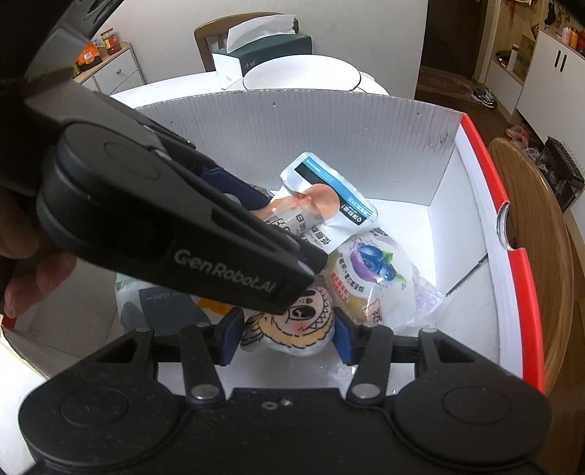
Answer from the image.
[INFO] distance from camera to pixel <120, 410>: 4.3 cm
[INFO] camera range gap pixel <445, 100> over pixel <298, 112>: 150.5 cm
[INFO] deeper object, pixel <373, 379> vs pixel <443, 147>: Pixel <443, 147>
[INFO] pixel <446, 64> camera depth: 187.1 cm
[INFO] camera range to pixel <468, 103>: 167.8 cm
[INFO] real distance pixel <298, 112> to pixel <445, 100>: 226.0 cm
